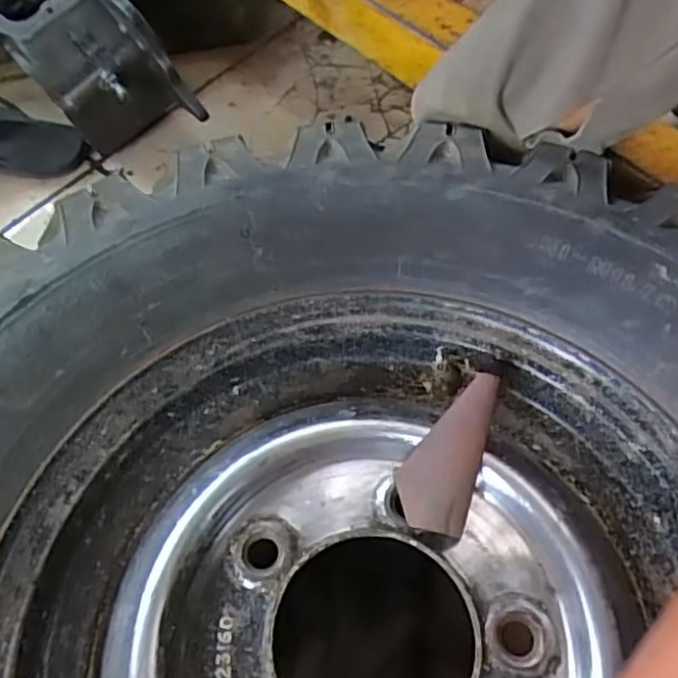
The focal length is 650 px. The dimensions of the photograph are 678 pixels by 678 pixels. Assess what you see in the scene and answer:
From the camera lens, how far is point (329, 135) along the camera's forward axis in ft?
1.739

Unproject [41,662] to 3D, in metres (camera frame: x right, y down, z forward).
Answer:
(-0.172, 0.187, 0.377)

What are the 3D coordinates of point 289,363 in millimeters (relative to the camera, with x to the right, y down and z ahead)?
(-37, 18, 481)

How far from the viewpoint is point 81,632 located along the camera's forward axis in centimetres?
39.5

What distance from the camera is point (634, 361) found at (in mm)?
424

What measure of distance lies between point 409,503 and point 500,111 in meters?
0.313

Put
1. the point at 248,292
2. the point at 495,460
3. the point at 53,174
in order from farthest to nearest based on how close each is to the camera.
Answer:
the point at 53,174 → the point at 248,292 → the point at 495,460

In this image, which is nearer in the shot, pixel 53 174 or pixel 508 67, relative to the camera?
pixel 508 67

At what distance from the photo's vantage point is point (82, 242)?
45.9 cm

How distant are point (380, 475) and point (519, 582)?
105mm

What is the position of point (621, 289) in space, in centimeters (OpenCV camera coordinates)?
(18.8, -3.3, 43.3)

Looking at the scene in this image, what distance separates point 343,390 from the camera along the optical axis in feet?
1.592

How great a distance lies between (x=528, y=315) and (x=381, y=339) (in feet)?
0.340

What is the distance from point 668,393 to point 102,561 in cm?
37.6

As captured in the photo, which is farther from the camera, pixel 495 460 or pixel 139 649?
pixel 495 460

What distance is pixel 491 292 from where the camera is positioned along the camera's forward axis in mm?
457

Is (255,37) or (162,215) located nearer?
(162,215)

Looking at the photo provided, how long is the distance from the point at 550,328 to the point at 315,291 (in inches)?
6.47

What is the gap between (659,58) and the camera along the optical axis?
0.404 metres

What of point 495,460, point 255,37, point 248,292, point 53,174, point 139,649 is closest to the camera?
point 139,649

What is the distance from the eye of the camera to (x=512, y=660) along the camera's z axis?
365mm

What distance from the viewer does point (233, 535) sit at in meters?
0.407

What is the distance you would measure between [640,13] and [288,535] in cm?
38.4
